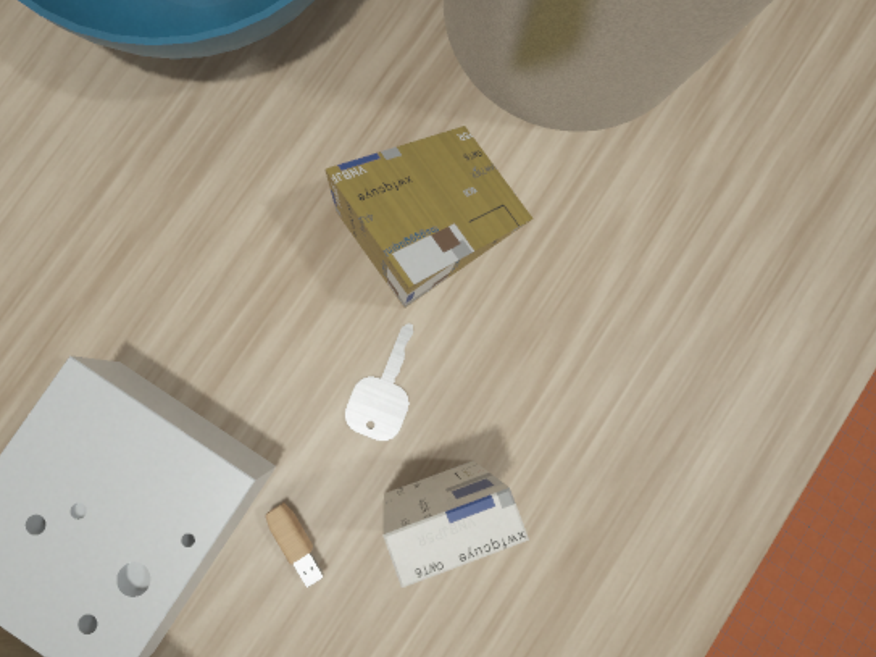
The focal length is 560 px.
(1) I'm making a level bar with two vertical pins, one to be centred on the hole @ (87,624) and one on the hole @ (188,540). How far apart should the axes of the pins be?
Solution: 5 centimeters
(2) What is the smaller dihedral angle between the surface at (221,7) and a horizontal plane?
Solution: 6 degrees
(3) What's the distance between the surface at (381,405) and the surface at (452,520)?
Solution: 8 centimeters
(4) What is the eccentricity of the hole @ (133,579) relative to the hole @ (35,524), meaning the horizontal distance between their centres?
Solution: 4 centimeters
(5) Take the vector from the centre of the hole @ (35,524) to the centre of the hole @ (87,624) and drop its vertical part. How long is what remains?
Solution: 4 centimeters
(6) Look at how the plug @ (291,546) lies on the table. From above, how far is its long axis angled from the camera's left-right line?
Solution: 58 degrees
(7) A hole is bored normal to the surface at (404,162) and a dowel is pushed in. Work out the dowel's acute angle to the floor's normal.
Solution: 35 degrees
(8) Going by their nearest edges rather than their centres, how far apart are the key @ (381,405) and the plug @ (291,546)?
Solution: 4 centimeters
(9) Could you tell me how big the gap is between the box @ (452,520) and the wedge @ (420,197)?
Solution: 8 centimeters
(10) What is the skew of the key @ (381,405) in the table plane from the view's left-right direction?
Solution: 69 degrees
